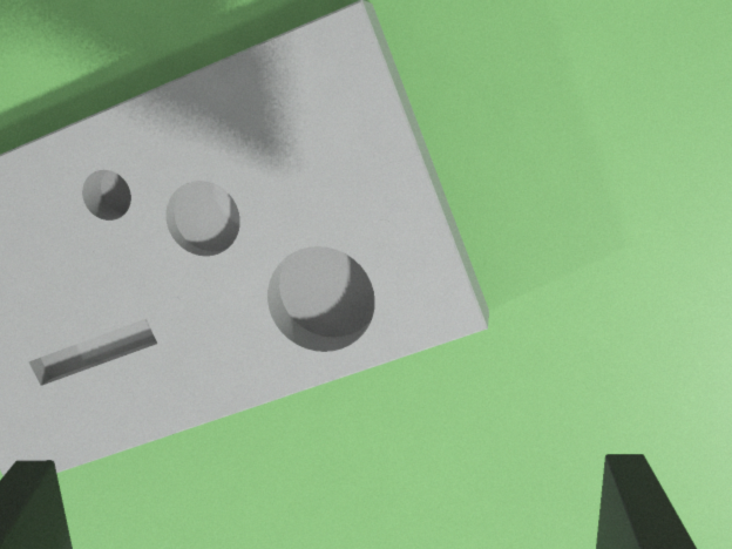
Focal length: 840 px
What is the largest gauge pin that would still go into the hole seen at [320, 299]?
2.7 cm.

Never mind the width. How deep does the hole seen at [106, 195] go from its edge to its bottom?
1.0 cm.

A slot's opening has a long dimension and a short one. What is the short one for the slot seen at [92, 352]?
0.7 cm.

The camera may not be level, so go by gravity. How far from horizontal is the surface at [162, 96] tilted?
0°.

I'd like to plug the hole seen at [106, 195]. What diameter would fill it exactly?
1.3 cm.

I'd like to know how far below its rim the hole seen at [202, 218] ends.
0.5 cm.

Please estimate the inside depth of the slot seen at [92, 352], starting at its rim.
0.5 cm.

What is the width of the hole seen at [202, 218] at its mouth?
1.9 cm.

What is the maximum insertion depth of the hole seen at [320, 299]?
1.2 cm.

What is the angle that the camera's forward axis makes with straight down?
17°.

